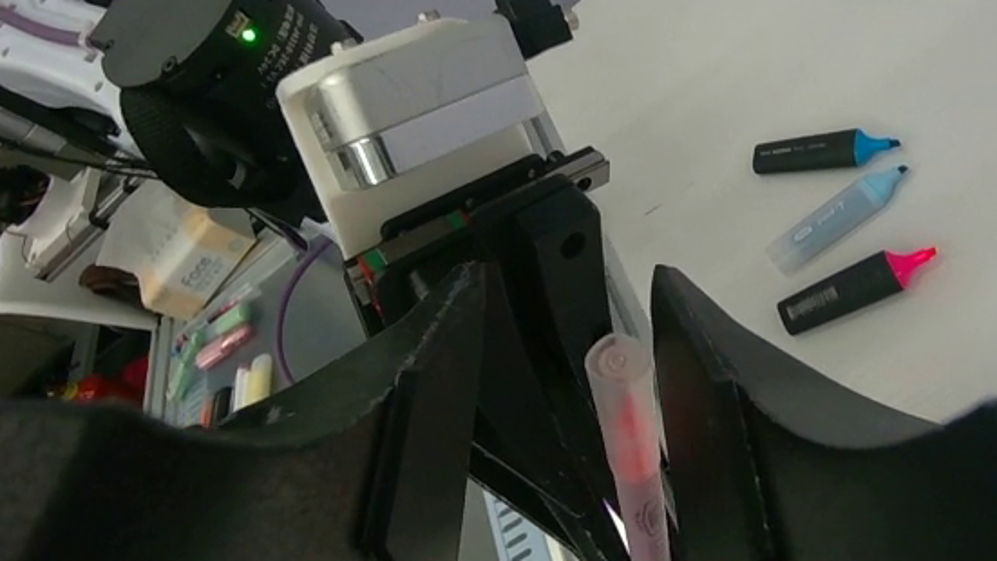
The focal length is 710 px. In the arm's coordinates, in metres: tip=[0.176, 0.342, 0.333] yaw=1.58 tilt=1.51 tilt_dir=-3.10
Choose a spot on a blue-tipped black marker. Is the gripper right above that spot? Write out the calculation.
Blue-tipped black marker: at (851, 147)
Where the gripper would land: (909, 525)
Error right in the picture ≈ 0.028 m (as if seen from straight overhead; perspective puts the point's pixel left of the landing spot)
Error up in the picture ≈ 0.224 m
Picture right, in the arm's axes = (cos(yaw), sin(yaw)) = (cos(1.58), sin(1.58)) = (-0.009, 1.000)
Picture up, in the arm's axes = (-sin(yaw), cos(yaw)) = (-1.000, -0.009)
Move = error right × picture right + error up × picture up = 0.028 × (-0.009, 1.000) + 0.224 × (-1.000, -0.009) = (-0.224, 0.026) m
Goal = tip + move = (0.176, 0.342) + (-0.224, 0.026) = (-0.048, 0.368) m
Length of the move = √((-0.224)² + 0.026²) = 0.226 m
Lined up (within 0.02 m)? 0.226 ≥ 0.02, so no
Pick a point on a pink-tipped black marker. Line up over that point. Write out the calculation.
Pink-tipped black marker: at (880, 277)
Where the gripper would land: (909, 525)
Error right in the picture ≈ 0.022 m (as if seen from straight overhead; perspective puts the point's pixel left of the landing spot)
Error up in the picture ≈ 0.131 m
Picture right, in the arm's axes = (cos(yaw), sin(yaw)) = (cos(1.58), sin(1.58)) = (-0.009, 1.000)
Picture up, in the arm's axes = (-sin(yaw), cos(yaw)) = (-1.000, -0.009)
Move = error right × picture right + error up × picture up = 0.022 × (-0.009, 1.000) + 0.131 × (-1.000, -0.009) = (-0.131, 0.021) m
Goal = tip + move = (0.176, 0.342) + (-0.131, 0.021) = (0.045, 0.363) m
Length of the move = √((-0.131)² + 0.021²) = 0.133 m
Lined up already (within 0.02 m)? 0.133 ≥ 0.02, so no
